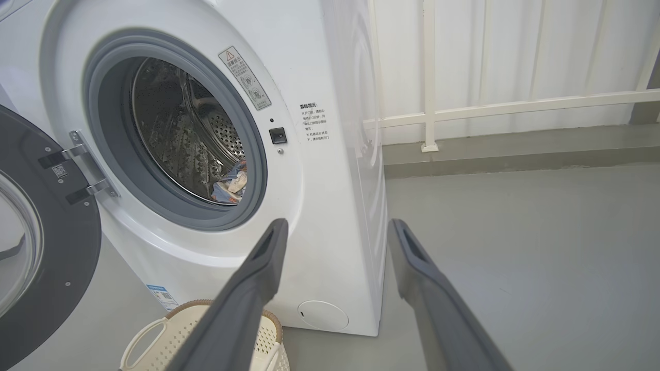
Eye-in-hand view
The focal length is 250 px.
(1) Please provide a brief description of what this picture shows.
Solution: A white front-loading washing machine stands with its door open on a grey floor, with a laundry basket in front of it and a white railing to the right, while two gripper fingers extend into view.
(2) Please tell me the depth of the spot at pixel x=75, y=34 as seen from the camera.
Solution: About 32.6 cm.
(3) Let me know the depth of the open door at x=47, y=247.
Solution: About 39.0 cm.
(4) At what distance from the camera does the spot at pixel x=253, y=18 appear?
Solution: About 25.8 cm.
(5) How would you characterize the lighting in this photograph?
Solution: Bright and fairly even
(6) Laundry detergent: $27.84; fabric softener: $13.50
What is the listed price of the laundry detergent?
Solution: $27.84
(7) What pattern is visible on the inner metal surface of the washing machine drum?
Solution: The metal surface is perforated with many small holes.
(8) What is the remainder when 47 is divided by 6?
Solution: 5
